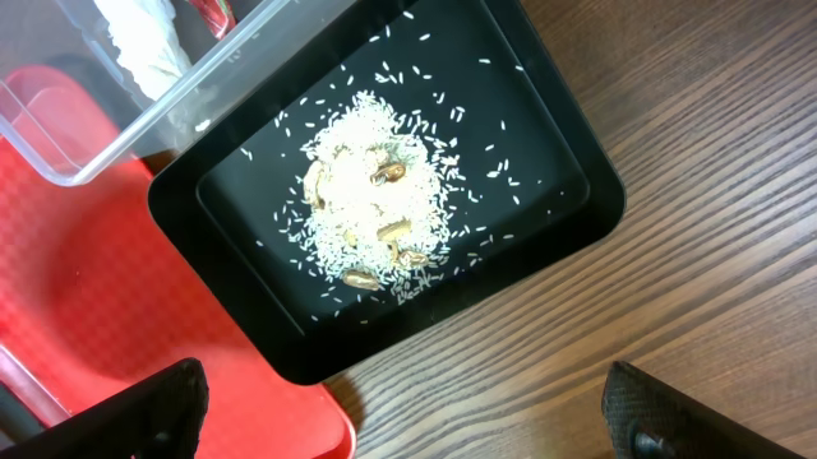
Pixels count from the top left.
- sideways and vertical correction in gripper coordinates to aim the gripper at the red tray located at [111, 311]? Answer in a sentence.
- The gripper should go 27 cm left and 15 cm down.
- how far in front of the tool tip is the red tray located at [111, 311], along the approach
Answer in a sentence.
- It's 23 cm.
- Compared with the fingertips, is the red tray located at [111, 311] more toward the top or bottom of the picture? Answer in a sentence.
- The red tray located at [111, 311] is closer to the top edge than the fingertips.
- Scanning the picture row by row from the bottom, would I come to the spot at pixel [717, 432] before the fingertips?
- Yes.
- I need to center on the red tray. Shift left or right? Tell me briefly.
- Left, I think.
